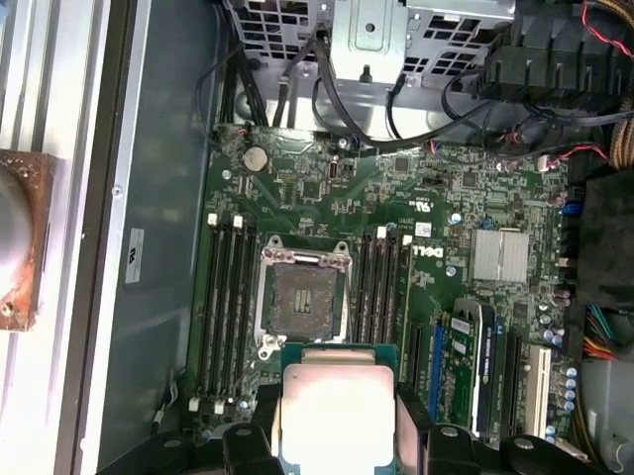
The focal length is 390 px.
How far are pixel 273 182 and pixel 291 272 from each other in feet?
0.253

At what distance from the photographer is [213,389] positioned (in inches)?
12.55

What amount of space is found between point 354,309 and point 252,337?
8.7cm

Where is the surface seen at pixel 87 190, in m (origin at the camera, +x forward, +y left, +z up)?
(0.178, 0.104, 0.023)

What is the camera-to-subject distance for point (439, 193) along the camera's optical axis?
13.04 inches

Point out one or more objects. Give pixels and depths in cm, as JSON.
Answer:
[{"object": "square socket", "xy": [303, 297], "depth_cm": 32.4}, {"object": "motherboard", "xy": [396, 198], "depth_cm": 33.1}]

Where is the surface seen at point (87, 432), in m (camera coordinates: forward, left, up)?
(0.175, 0.102, -0.086)

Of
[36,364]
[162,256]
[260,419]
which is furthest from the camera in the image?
[36,364]

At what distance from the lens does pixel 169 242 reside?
267 millimetres

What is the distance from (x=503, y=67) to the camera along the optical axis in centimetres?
25.9

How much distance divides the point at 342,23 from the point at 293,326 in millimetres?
225

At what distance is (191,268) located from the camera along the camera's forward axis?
319mm

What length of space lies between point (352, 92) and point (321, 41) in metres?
0.084

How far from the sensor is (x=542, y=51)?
26.0 cm

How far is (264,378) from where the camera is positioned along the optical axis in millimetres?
318

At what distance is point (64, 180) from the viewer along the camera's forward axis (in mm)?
352

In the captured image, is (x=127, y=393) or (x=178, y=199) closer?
(x=127, y=393)

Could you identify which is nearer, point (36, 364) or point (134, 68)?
point (134, 68)
